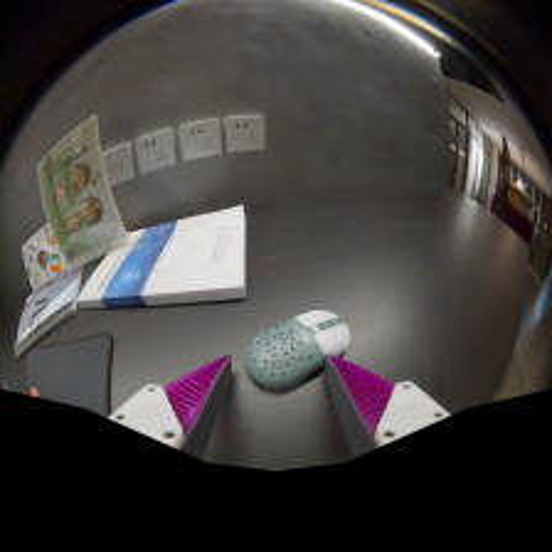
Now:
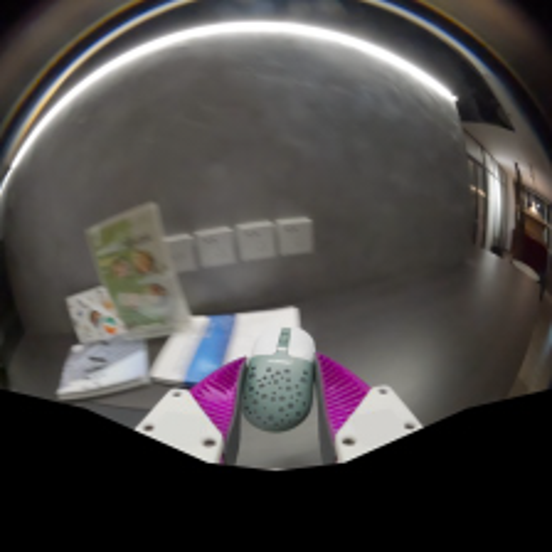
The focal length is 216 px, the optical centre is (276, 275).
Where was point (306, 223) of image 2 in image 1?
[258, 118]
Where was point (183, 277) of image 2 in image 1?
[120, 188]
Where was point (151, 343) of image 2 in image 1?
[86, 269]
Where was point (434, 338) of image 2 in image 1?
[417, 252]
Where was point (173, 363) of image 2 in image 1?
[100, 281]
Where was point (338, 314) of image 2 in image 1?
[297, 219]
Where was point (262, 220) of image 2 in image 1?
[208, 117]
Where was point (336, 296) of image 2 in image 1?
[295, 204]
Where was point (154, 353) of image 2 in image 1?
[86, 277]
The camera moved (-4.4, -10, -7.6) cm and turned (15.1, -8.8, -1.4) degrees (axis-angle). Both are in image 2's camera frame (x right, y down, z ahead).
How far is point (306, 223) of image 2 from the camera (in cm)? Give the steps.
Same point in image 1: (258, 118)
Lens distortion: too large to triangulate
Depth by eye ≈ 54.2 cm
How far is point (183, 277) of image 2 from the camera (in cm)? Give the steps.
Same point in image 1: (120, 188)
Lens distortion: too large to triangulate
Depth by eye ≈ 52.7 cm
